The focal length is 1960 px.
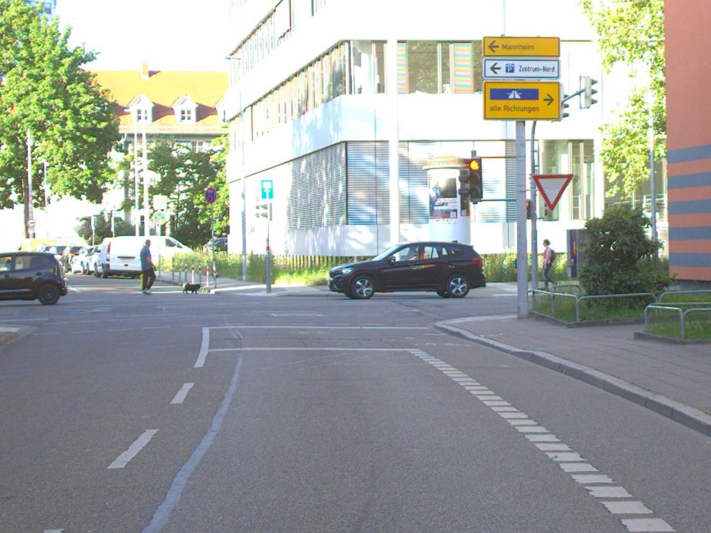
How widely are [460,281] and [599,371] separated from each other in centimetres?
3237

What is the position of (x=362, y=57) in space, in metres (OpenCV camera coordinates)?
(0.26, -7.85, 74.03)

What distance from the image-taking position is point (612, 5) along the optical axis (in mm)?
65483

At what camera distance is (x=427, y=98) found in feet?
240

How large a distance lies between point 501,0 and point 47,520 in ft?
210

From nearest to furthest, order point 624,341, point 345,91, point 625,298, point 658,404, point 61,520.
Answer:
point 61,520 < point 658,404 < point 624,341 < point 625,298 < point 345,91

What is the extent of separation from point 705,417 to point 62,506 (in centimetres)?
673

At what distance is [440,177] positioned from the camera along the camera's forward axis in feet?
241

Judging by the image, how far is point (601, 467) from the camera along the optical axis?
43.5 feet

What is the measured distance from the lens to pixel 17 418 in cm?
1858

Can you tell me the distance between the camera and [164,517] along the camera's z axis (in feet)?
35.8

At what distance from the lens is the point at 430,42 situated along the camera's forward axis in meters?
73.8

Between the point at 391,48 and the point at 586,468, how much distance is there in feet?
200

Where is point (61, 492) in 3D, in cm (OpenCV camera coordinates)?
(-182, 139, 1220)

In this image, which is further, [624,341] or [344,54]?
[344,54]

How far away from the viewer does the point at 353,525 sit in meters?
10.5

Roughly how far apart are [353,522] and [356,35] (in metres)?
63.0

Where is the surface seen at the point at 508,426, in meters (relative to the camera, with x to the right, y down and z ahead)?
(1.26, 1.32, 16.23)

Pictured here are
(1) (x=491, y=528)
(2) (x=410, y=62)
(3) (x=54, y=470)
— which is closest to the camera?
(1) (x=491, y=528)

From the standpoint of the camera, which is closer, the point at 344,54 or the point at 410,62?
the point at 410,62

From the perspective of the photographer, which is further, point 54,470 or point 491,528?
point 54,470

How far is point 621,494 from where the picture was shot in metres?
11.7

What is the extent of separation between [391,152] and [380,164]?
0.63m
